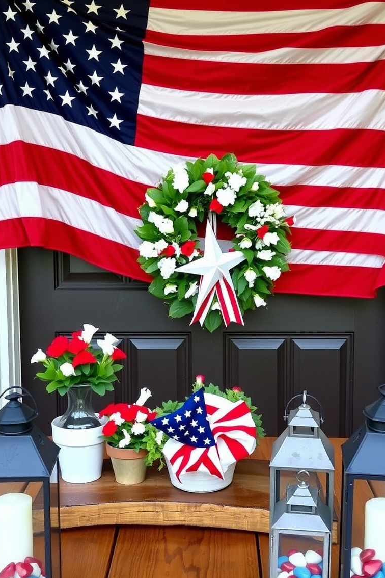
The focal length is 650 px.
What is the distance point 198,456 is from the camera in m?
1.24

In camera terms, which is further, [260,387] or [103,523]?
[260,387]

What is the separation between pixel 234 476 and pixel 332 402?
1.43m

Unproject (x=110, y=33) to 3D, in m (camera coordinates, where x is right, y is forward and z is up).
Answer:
(-0.31, 2.46, 0.95)

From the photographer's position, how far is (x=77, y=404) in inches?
52.7

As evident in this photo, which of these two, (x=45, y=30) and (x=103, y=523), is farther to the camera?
(x=45, y=30)

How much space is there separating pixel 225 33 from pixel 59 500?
1.92 m

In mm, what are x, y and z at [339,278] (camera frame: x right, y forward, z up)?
(572, 2525, 40)

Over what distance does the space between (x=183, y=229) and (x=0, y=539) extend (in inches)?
61.9

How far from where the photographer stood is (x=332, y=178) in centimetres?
248

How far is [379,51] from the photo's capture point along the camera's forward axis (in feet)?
7.91

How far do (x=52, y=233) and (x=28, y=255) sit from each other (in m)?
0.27

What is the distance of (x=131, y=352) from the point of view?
2.70 meters

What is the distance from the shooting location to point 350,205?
2.48 m

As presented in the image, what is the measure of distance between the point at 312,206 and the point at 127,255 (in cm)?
73

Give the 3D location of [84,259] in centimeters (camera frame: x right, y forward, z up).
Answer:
(-42, 255, 11)

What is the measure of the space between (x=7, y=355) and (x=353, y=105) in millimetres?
1647

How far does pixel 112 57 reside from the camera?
97.5 inches

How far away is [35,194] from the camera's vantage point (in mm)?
2455

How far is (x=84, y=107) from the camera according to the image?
8.15 ft
